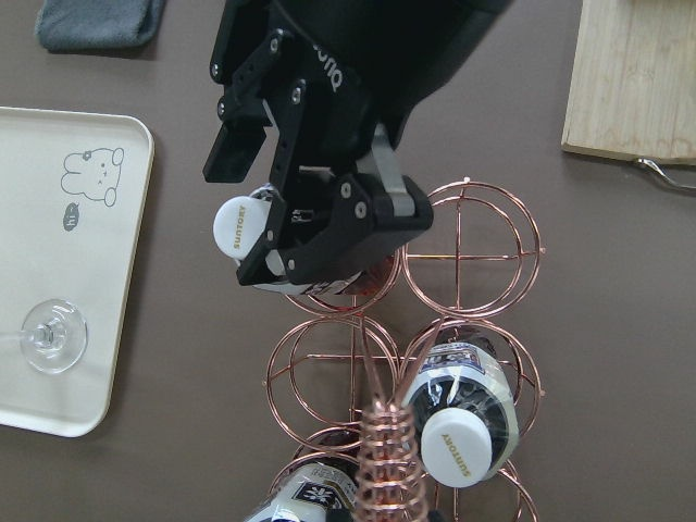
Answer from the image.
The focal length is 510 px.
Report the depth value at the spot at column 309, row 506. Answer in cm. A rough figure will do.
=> About 28 cm.
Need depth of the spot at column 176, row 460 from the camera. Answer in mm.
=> It's roughly 456 mm from the lens.
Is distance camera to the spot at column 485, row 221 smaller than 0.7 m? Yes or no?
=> Yes.
